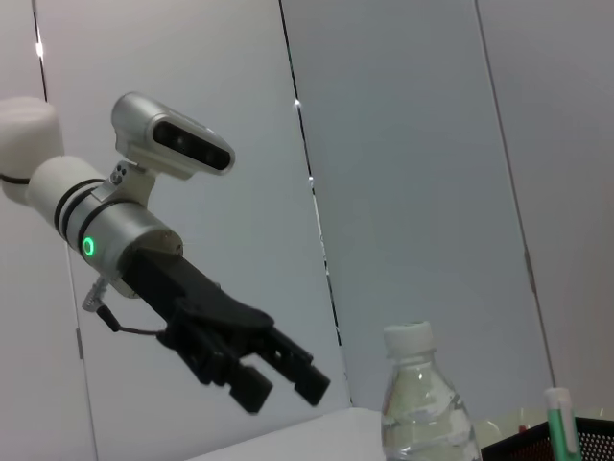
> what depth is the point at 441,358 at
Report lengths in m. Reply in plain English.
The point at 441,358 appears at a camera distance of 0.801 metres.
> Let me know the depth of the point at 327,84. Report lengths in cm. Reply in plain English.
In this image, the depth of the point at 327,84 is roughly 95.3 centimetres.
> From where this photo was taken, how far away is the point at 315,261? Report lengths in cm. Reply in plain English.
The point at 315,261 has a depth from the camera of 99.8 centimetres.
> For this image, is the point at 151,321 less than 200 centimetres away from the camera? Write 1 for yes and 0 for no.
1
